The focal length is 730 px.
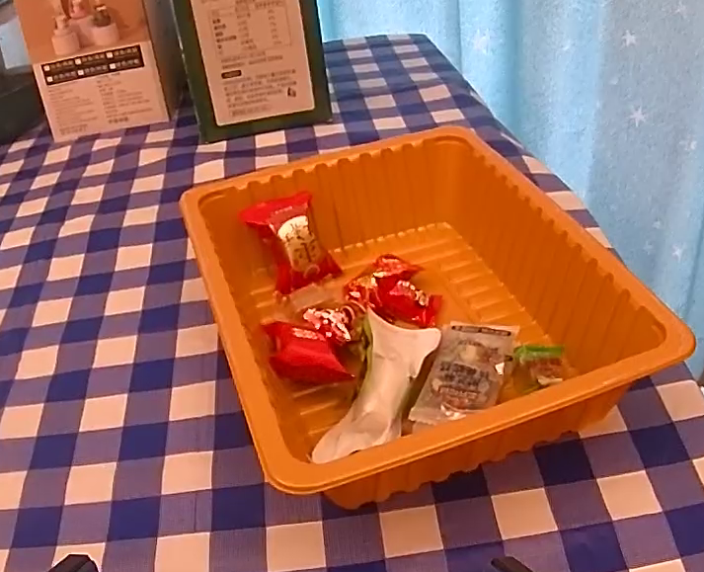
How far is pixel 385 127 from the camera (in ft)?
2.241

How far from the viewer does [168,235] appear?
1.873ft

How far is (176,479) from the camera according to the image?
1.236 ft

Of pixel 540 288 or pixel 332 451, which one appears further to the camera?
pixel 540 288

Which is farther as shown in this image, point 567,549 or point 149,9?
point 149,9

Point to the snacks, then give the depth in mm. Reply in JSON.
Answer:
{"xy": [381, 337], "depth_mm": 403}

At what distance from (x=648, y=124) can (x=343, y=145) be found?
0.524 m

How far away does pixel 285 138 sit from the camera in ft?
2.243

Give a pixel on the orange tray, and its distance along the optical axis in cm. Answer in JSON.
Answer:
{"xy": [607, 272], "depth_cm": 38.7}

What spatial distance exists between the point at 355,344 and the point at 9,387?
230 mm

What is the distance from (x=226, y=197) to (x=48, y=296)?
0.159 metres

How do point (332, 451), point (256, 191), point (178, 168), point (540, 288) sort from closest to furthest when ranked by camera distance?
point (332, 451) → point (540, 288) → point (256, 191) → point (178, 168)

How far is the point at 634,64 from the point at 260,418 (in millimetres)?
817

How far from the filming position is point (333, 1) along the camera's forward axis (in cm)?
92.5

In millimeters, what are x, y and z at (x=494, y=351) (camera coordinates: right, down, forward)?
(79, 35, 405)

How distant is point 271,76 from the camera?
66.9 cm

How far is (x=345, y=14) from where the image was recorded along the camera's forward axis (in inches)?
36.55

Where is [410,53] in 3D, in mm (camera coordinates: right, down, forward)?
(72, -278, 855)

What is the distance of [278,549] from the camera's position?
0.338m
